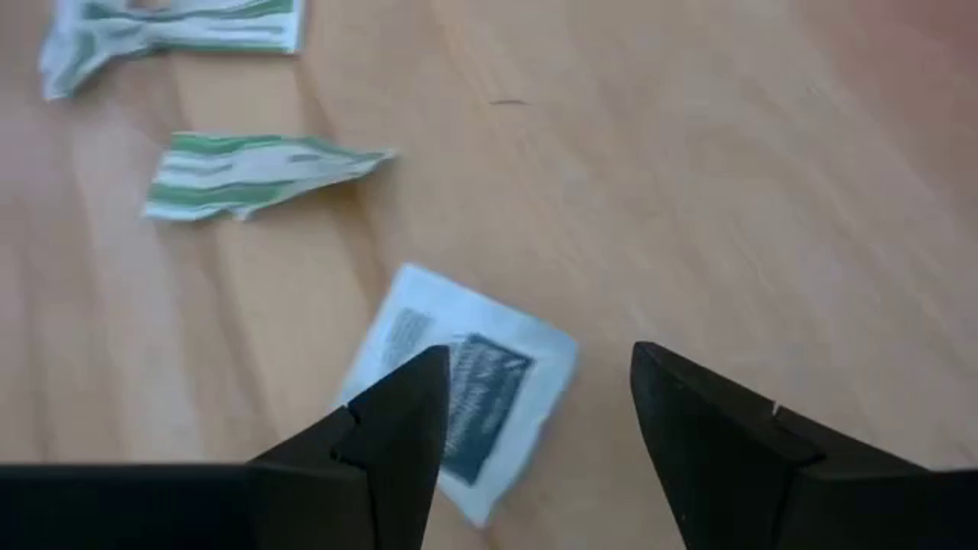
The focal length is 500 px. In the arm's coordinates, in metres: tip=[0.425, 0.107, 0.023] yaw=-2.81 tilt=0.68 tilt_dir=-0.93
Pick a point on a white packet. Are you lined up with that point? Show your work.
White packet: pixel (514, 356)
Where the gripper would land if it went straight down: (549, 370)
Error right in the image ≈ -0.009 m
Error up in the image ≈ 0.004 m
Image right, in the arm's axes = (cos(yaw), sin(yaw)) = (cos(-2.81), sin(-2.81)) = (-0.946, -0.326)
Image up, in the arm's axes = (-sin(yaw), cos(yaw)) = (0.326, -0.946)
Move = error right × image right + error up × image up = -0.009 × (-0.946, -0.326) + 0.004 × (0.326, -0.946) = (0.010, -0.001) m
Goal = tip + move = (0.425, 0.107) + (0.010, -0.001) = (0.435, 0.106) m
Distance to move = √(0.010² + (-0.001)²) = 0.010 m
Lined up (within 0.02 m)? 0.010 < 0.02, so yes
